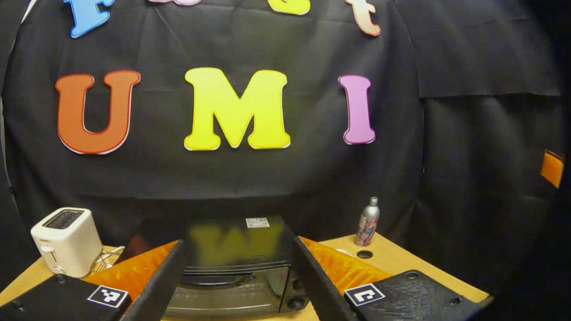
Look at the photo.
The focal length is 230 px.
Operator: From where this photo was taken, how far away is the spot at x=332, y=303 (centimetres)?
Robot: 7.5cm
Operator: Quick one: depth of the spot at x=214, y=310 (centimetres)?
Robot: 29.4cm
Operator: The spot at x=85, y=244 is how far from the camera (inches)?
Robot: 14.0in
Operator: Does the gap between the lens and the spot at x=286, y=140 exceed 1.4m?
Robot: no
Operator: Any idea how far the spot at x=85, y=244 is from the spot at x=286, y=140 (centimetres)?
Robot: 68.3cm
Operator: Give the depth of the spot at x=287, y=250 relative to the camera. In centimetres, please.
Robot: 34.5cm
